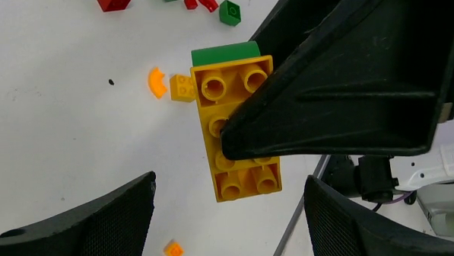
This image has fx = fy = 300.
Input: Would going 6 cm forward take the gripper's fingertips beyond the green brick near x=226, y=53? (Y/N)
Output: Y
Input: Vertically in the frame, which direction is the green brick near x=226, y=53 from the yellow brick near x=213, y=104: down or up?
Output: up
